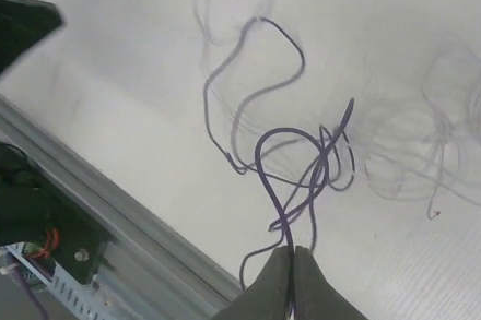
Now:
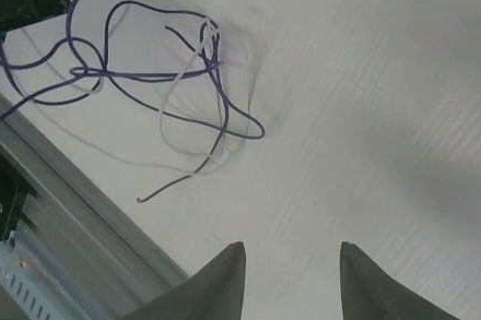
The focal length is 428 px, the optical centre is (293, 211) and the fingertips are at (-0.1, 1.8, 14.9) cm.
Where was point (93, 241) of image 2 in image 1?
[173, 278]
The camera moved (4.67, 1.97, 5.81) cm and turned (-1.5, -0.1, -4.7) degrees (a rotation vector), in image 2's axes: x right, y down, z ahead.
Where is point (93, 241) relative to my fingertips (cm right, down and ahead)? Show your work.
Match in image 1: (173, 278)
Lens distortion: small
Corrected for the turn = (173, 278) rotated by (1.5, 0.1, 4.7) degrees = (170, 257)
Disparity in x = 170 - 93 = 77 px
Pixels from centre = 170 - 293 = -123 px
Depth = (focal length · move right - pixels from centre · move ahead) / disparity = (428 · 4.67 - (-123) · 5.81) / 77 = (1998.76 - (-714.63)) / 77 = 2713.39 / 77 = 35.2 cm
Right of the camera ≈ -16.6 cm
Down from the camera ≈ 2.6 cm
Offset = (right, down, depth) - fingertips = (-16.6, 2.6, 35.2) - (-0.1, 1.8, 14.9) = (-16.5, 0.8, 20.3) cm
Between the fingers? no
